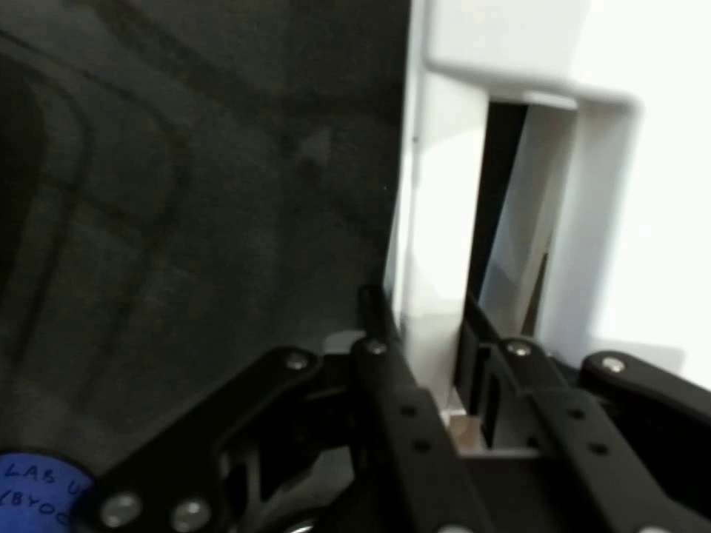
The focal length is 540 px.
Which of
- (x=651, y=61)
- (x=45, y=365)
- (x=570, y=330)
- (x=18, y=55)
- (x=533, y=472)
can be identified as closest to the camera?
(x=533, y=472)

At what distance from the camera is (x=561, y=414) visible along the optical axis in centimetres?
9.8

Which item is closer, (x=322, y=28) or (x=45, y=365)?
(x=322, y=28)

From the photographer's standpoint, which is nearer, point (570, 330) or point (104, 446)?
point (570, 330)

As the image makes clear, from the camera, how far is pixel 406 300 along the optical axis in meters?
0.14

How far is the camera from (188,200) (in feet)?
0.63

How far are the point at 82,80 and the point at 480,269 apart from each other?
0.15m

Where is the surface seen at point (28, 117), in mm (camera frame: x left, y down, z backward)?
(108, -50, -174)

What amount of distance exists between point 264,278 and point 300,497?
125 mm

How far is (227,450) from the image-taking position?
3.56 inches

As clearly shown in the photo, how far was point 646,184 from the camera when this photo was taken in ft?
0.42

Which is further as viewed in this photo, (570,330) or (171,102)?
(171,102)

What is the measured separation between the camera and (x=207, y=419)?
0.322ft

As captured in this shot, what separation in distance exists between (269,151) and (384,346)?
0.09 metres

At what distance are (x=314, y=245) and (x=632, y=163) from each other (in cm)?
11.1

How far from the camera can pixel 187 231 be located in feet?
0.65

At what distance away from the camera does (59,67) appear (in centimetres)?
16.8

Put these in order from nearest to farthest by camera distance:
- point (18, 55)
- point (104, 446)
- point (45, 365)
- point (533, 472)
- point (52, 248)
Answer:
point (533, 472) < point (18, 55) < point (52, 248) < point (45, 365) < point (104, 446)

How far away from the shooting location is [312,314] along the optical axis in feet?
0.72

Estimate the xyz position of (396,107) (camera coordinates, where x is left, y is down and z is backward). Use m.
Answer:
(-0.014, -0.053, -0.183)

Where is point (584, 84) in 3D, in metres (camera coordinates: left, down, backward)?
(-0.049, -0.039, -0.119)

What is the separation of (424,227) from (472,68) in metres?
0.04
